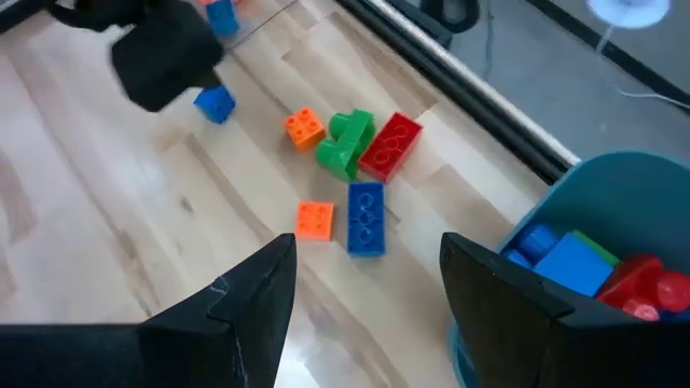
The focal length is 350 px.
The estimated depth of the red block at column 394, row 141 from the camera is 33.0 cm.
The real-world width of the red block at column 394, row 141 is close to 3.4 cm.
